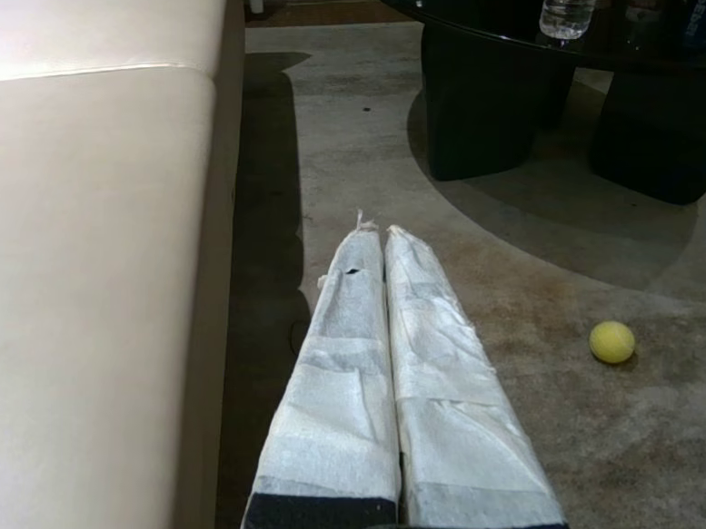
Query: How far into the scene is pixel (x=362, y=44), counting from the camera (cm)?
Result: approx. 188.1 cm
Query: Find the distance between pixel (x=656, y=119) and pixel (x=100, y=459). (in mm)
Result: approx. 1210 mm
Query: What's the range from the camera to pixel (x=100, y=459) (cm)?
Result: approx. 35.0 cm
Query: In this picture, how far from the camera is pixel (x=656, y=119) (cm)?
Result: approx. 119.9 cm
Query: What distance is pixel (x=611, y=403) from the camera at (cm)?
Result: approx. 90.6 cm
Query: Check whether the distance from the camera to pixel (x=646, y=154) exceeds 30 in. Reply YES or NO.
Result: YES
